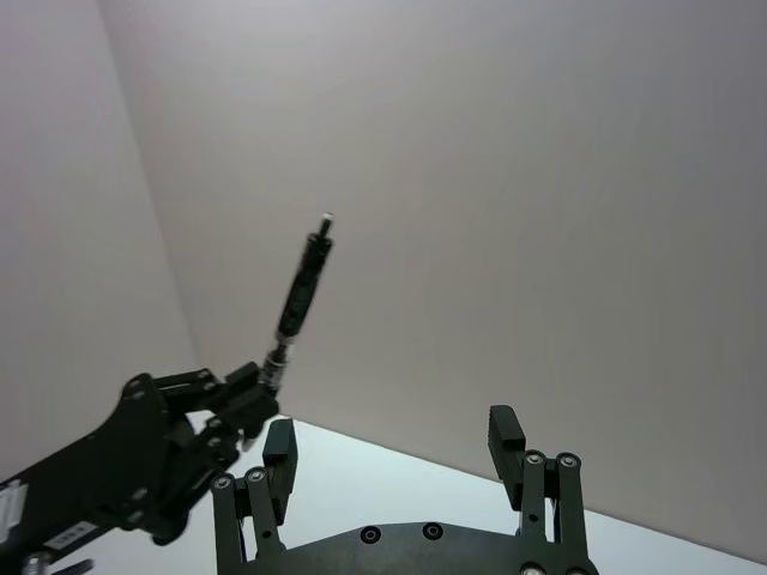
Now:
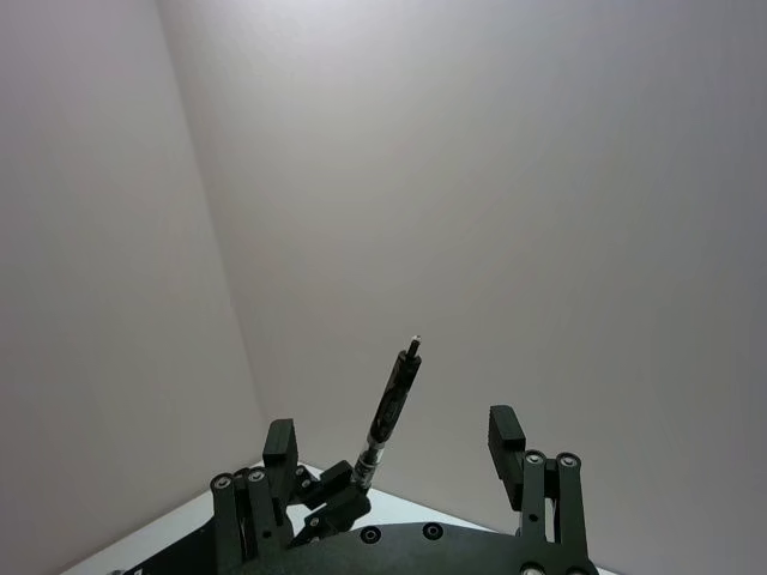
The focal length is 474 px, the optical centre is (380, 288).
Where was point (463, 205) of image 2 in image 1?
[401, 123]
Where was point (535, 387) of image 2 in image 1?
[465, 314]
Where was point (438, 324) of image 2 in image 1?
[372, 251]
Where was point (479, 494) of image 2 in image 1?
[408, 422]
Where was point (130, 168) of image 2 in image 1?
[30, 67]
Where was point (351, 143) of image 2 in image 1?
[286, 51]
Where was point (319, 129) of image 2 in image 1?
[251, 35]
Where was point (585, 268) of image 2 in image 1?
[521, 191]
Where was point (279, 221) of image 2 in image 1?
[208, 139]
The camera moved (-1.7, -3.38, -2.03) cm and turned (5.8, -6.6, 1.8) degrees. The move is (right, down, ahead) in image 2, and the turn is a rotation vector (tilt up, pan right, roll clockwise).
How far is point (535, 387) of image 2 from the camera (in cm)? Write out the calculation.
Same point in image 1: (465, 314)
Lens distortion: small
With the camera's turn undone = (465, 314) rotated by (-5.8, 6.6, -1.8) degrees = (526, 360)
Parallax in y = 360 - 387 = -27 px
Pixels from centre = 360 - 288 = 72 px
Depth = (focal length · move down - pixels from centre · move ahead) / parallax = (474 · (-3.38) - 72 · (-2.03)) / (-27) = (-1602.12 - (-146.16)) / (-27) = -1455.96 / (-27) = 53.9 cm
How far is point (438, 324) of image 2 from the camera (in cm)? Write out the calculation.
Same point in image 1: (372, 251)
Lens distortion: small
With the camera's turn undone = (372, 251) rotated by (-5.8, 6.6, -1.8) degrees = (426, 298)
Parallax in y = 298 - 324 = -26 px
Pixels from centre = 298 - 288 = 10 px
Depth = (focal length · move down - pixels from centre · move ahead) / parallax = (474 · (-3.38) - 10 · (-2.03)) / (-26) = (-1602.12 - (-20.3)) / (-26) = -1581.82 / (-26) = 60.8 cm
